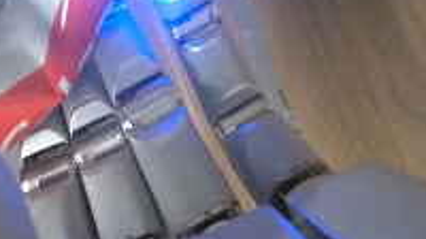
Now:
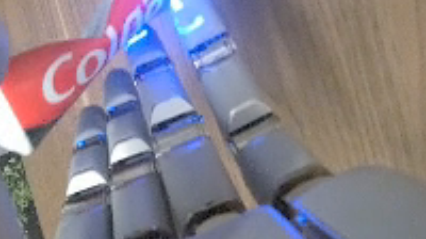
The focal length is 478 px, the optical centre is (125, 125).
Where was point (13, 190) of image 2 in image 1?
hidden
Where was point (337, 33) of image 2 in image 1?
out of view
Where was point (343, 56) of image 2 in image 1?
out of view
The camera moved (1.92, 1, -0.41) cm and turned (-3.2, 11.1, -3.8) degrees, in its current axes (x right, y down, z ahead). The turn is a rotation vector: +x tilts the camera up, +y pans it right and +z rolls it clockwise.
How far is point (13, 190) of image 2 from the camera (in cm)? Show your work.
Match in image 1: hidden, so can't triangulate
Depth ~ 54.0 cm
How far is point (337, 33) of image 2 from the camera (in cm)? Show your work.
Match in image 1: out of view, so can't triangulate
Depth ~ 22.0 cm
